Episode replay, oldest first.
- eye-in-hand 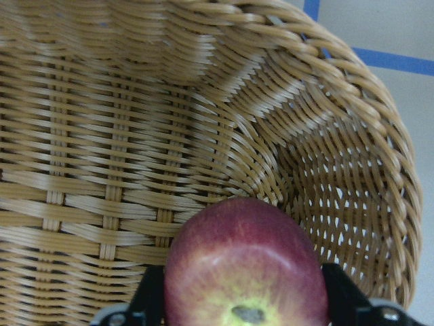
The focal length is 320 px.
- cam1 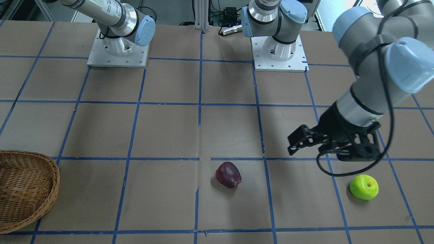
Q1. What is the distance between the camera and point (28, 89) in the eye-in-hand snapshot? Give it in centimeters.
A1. 16.7 cm.

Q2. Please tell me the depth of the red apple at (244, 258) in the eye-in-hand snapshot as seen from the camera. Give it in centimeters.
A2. 12.6 cm.

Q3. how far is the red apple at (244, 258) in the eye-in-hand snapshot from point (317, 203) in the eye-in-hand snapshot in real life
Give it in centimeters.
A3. 8.7 cm.

